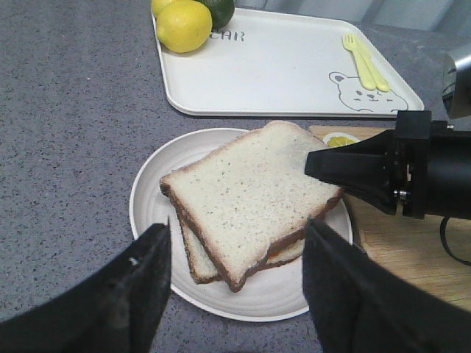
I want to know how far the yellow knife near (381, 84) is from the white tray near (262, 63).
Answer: 19.1cm
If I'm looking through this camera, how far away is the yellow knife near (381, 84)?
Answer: 56.6cm
